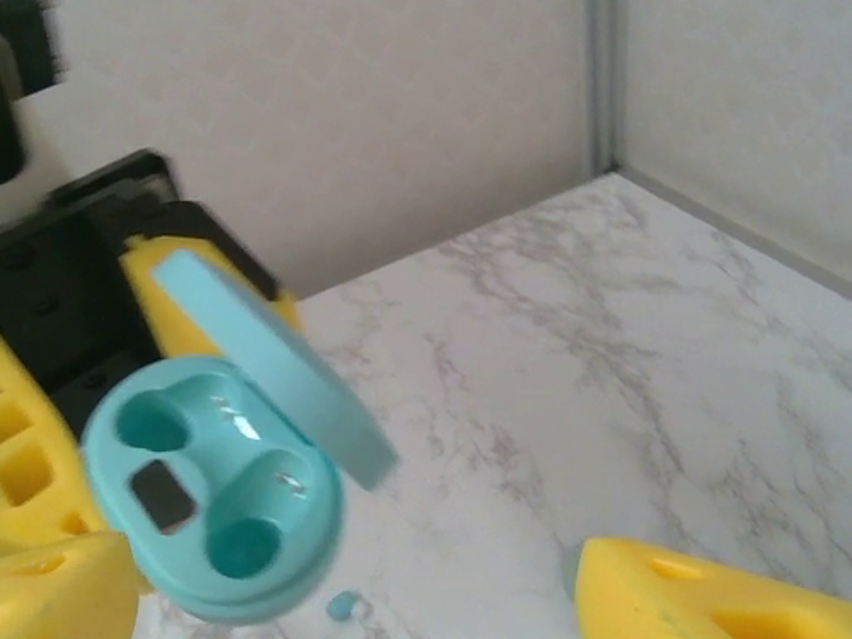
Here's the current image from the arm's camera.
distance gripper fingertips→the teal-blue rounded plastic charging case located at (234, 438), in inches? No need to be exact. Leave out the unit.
2
